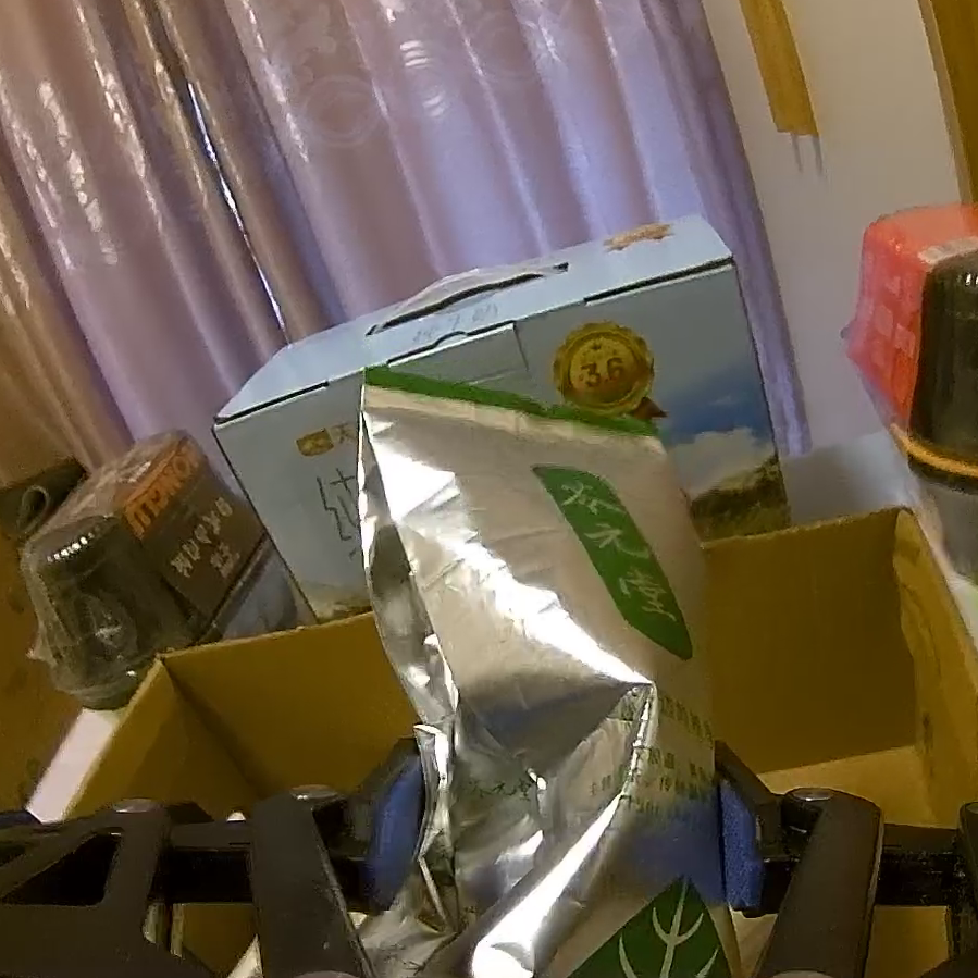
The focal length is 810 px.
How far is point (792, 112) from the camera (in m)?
0.780
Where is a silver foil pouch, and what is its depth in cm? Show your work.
Position in the image: (531, 543)
Edge pixels: (400, 678), (707, 672)
Size in the image = sqrt((707 - 400)^2 + (678 - 672)^2) = 307 px
Real size: about 5.1 cm
Distance = focal length * real size / size in the image = 810 * 5.1 / 307 = 13.5 cm
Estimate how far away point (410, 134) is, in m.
1.190
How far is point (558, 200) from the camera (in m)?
1.232
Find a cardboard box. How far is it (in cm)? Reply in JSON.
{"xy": [633, 322], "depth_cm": 35.7}
